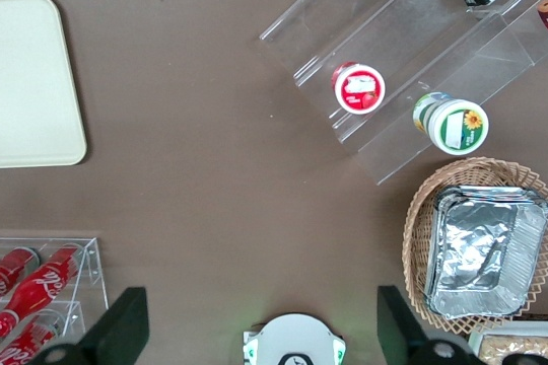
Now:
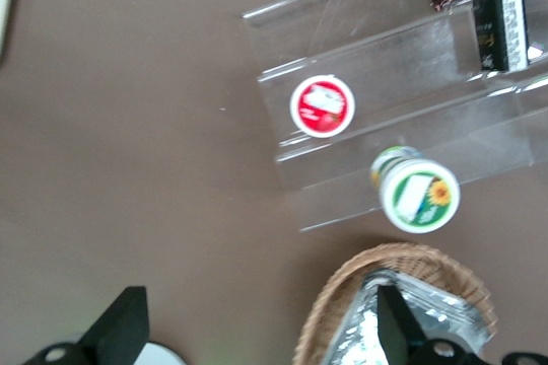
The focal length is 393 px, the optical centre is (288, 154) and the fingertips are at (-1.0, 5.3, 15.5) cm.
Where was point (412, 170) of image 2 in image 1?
[447, 112]
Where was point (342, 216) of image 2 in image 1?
[404, 161]
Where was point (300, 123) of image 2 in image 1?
[349, 108]
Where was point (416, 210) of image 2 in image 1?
[460, 138]
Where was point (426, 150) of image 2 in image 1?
[449, 88]
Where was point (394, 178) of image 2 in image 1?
[436, 123]
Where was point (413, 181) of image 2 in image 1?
[450, 119]
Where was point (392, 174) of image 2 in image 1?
[433, 121]
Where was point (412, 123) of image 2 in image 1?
[430, 72]
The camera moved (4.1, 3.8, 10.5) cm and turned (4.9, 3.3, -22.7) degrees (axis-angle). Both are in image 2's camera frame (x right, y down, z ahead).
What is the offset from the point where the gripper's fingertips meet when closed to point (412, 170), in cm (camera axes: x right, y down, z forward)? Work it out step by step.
Same point in image 1: (447, 112)
Lens distortion: small
Corrected for the turn = (447, 112) rotated by (-4.9, -3.3, 22.7) degrees = (419, 204)
Shift in y = 204 - 170 = 34 px
Pixels from centre = 204 - 154 = 50 px
Depth = (focal length * move down - pixels from centre * move ahead) / shift = (393 * 3.8 - 50 * 10.5) / 34 = (1493.4 - 525) / 34 = 968.4 / 34 = 28.5 cm
Right of the camera = (x - centre x) * depth / focal length = (412 - 288) * 28.5 / 393 = 9.0 cm
Down from the camera = (y - centre y) * depth / focal length = (170 - 154) * 28.5 / 393 = 1.2 cm
From the fingertips = (right, down, depth) - fingertips = (9.0, 1.2, 28.5) - (-1.0, 5.3, 15.5) = (10.0, -4.1, 13.0) cm
Between the fingers? no
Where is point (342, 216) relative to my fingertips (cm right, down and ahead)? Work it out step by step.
Same point in image 1: (404, 161)
Lens distortion: small
Corrected for the turn = (404, 161) rotated by (-4.9, -3.3, 22.7) degrees = (363, 233)
Shift in x = 363 - 342 = 21 px
Pixels from centre = 363 - 288 = 75 px
Depth = (focal length * move right - pixels from centre * move ahead) / shift = (393 * 4.1 - 75 * 10.5) / 21 = (1611.3 - 787.5) / 21 = 823.8 / 21 = 39.2 cm
Right of the camera = (x - centre x) * depth / focal length = (342 - 288) * 39.2 / 393 = 5.4 cm
Down from the camera = (y - centre y) * depth / focal length = (216 - 154) * 39.2 / 393 = 6.2 cm
From the fingertips = (right, down, depth) - fingertips = (5.4, 6.2, 39.2) - (-1.0, 5.3, 15.5) = (6.4, 0.9, 23.7) cm
Between the fingers? no
